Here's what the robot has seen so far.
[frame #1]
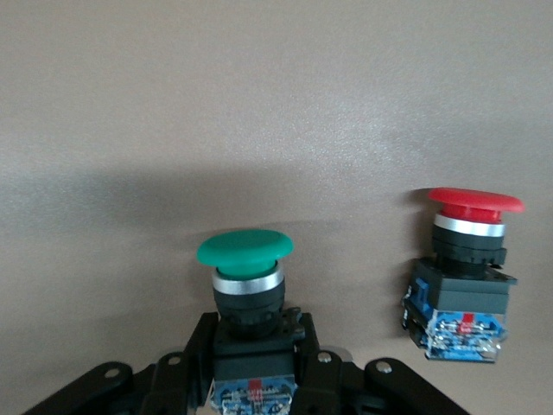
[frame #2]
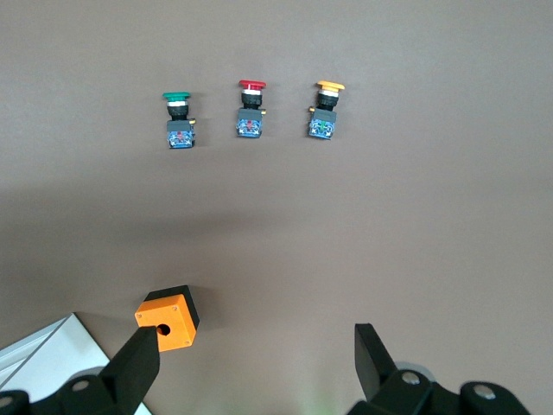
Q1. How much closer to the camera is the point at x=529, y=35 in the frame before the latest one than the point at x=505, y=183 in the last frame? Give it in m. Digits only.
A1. 0.370

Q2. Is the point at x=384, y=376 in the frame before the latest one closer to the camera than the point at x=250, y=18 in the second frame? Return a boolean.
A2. True

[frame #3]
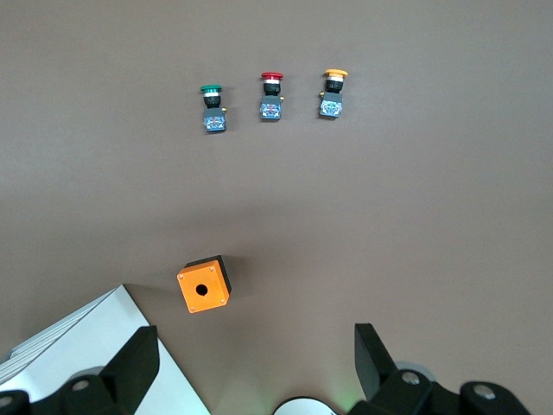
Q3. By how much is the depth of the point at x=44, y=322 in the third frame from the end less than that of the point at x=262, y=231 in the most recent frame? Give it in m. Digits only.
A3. 0.479

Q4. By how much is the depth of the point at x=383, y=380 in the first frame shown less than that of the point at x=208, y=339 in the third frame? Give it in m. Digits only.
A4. 0.587

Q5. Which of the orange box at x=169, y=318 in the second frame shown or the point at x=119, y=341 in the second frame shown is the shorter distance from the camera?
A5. orange box at x=169, y=318 in the second frame shown

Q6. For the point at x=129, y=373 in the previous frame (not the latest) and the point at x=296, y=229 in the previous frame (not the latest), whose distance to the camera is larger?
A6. point at x=296, y=229 in the previous frame (not the latest)

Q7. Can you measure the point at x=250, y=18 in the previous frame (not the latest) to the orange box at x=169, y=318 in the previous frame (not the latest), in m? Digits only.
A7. 0.457

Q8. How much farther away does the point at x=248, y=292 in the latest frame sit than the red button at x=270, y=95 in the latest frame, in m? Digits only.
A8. 0.090

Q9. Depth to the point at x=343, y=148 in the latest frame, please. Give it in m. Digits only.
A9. 0.611

